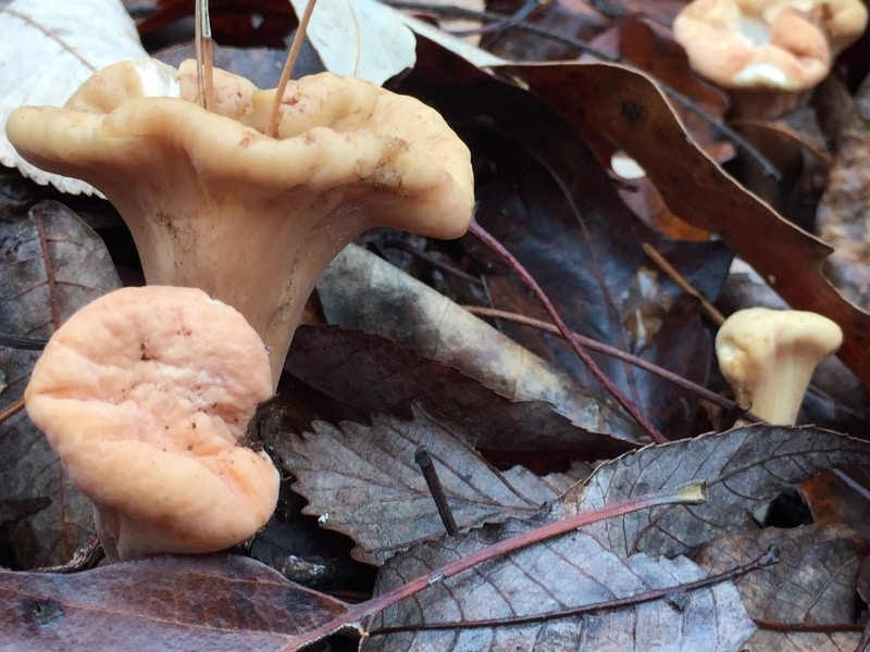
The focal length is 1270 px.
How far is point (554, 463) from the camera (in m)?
0.153
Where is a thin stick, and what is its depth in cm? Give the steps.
Pixel: (600, 605)
Endpoints: (369, 635), (777, 560)
Apparent span = √((777 - 369)² + (635 - 560)²) = 415 px
Real span ≈ 4.1 cm
Distance from the camera = focal length × real span / apparent span = 1270 × 4.1 / 415 = 12.5 cm
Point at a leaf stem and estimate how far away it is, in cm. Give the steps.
Pixel: (564, 330)
Endpoints: (473, 220), (658, 441)
Apparent span = √((658 - 473)² + (441 - 220)²) = 288 px
Real span ≈ 3.7 cm
Distance from the camera = focal length × real span / apparent span = 1270 × 3.7 / 288 = 16.3 cm
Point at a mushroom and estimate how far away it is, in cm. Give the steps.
Pixel: (158, 418)
Endpoints: (112, 292), (206, 551)
Apparent span = √((206 - 112)² + (551 - 292)²) = 276 px
Real span ≈ 2.4 cm
Distance from the camera = focal length × real span / apparent span = 1270 × 2.4 / 276 = 11.0 cm
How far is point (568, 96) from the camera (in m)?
0.185
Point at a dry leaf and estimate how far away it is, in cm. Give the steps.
Pixel: (442, 398)
Endpoints: (291, 346), (618, 453)
Apparent span = √((618 - 291)² + (453 - 346)²) = 344 px
Real span ≈ 4.0 cm
Distance from the camera = focal length × real span / apparent span = 1270 × 4.0 / 344 = 14.8 cm
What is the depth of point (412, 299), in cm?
16.4
